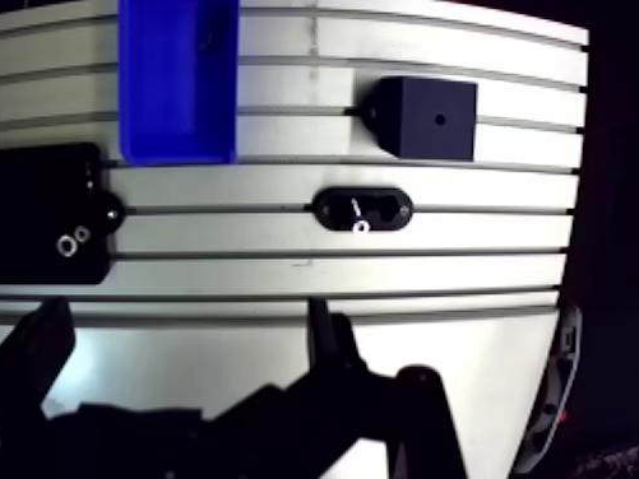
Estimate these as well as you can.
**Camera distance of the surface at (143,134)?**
The camera is 0.446 metres from the surface at (143,134).

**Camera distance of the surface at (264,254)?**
The camera is 0.520 metres from the surface at (264,254).

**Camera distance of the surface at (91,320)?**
The camera is 0.506 metres from the surface at (91,320).

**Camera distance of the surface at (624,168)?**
The camera is 1.590 metres from the surface at (624,168).

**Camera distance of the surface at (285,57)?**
The camera is 0.460 metres from the surface at (285,57).

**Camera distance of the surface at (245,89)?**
The camera is 0.459 metres from the surface at (245,89).

